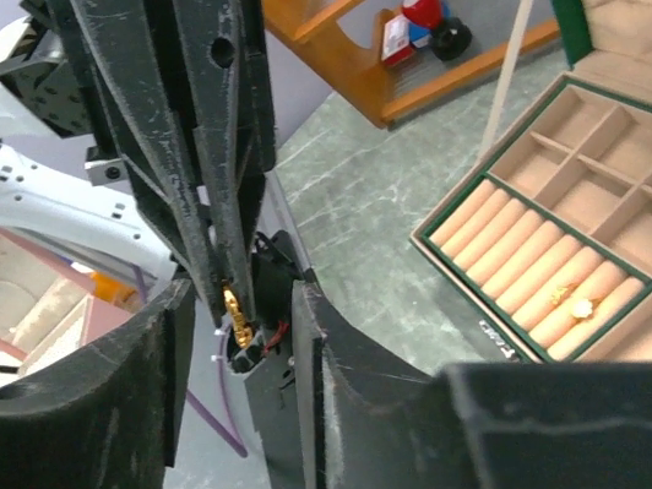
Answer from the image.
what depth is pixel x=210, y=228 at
About 16.5 cm.
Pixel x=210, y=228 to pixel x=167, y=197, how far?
Best guess: 1.7 cm.
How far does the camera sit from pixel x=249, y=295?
15.7 cm.
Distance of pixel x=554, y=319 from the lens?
That's 33.0 cm.
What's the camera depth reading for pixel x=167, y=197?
About 15.7 cm.
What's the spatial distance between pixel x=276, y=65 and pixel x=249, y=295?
Estimated: 63.1 cm.
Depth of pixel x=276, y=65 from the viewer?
72.8 cm.
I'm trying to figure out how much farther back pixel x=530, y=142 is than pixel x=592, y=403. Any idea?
Pixel x=530, y=142 is farther by 37.3 cm.
